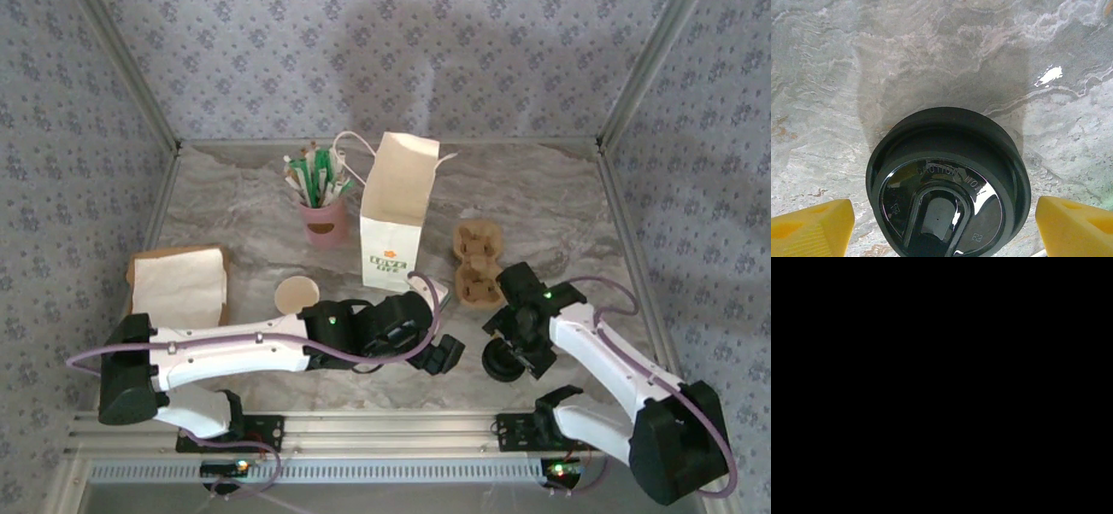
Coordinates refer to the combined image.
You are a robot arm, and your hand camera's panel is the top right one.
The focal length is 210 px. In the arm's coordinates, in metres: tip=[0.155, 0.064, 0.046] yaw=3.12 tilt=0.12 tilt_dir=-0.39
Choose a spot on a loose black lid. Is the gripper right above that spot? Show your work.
Loose black lid: at (947, 187)
Spot straight below the gripper: (946, 201)
Offset right in the image: about 0.001 m
Offset up in the image: about 0.008 m
Image right, in the arm's axes = (cos(yaw), sin(yaw)) = (cos(3.12), sin(3.12)) = (-1.000, 0.022)
Image up, in the arm's axes = (-sin(yaw), cos(yaw)) = (-0.022, -1.000)
Move = offset right * image right + offset up * image up = 0.001 * (-1.000, 0.022) + 0.008 * (-0.022, -1.000) = (-0.001, -0.008) m
Target = tip + move = (0.155, 0.064) + (-0.001, -0.008) = (0.154, 0.056) m
Length of the move = sqrt((-0.001)^2 + (-0.008)^2) = 0.008 m
Lined up (within 0.02 m)? 0.008 < 0.02, so yes
